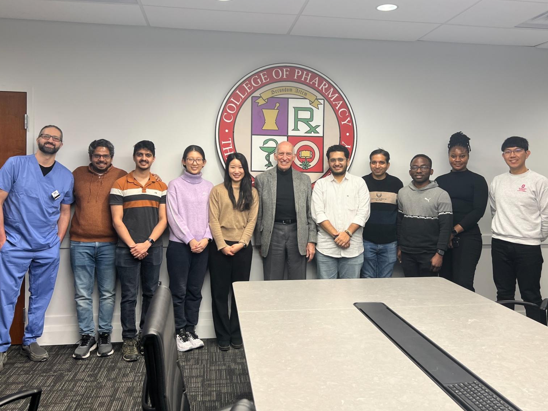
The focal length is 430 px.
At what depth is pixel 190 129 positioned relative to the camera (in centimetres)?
378

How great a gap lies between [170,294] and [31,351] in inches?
100

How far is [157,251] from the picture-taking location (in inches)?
139

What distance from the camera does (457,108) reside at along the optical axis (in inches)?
164

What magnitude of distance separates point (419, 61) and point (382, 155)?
1079mm

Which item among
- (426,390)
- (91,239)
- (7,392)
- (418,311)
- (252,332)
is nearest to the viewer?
(426,390)

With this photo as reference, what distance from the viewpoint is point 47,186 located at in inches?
127

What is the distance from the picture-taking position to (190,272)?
361 centimetres

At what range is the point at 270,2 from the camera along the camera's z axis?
3.12 m

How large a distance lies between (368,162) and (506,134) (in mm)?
1453

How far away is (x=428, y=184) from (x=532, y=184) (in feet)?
2.65

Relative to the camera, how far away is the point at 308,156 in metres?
3.94

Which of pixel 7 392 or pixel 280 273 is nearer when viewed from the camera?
pixel 7 392

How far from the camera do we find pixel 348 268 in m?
3.65

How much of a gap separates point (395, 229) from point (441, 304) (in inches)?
66.4

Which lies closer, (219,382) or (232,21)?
(219,382)

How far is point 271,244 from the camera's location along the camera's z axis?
367 cm

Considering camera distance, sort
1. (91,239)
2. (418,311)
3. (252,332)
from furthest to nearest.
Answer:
(91,239) → (418,311) → (252,332)

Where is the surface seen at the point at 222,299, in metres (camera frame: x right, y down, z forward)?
(-0.44, 0.80, 3.62)

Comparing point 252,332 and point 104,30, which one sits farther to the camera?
point 104,30

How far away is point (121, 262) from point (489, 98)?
376cm

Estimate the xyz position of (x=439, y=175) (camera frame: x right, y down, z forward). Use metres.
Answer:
(1.60, -0.29, 4.14)

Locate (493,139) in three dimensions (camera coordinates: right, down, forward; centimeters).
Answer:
(217, -65, 423)
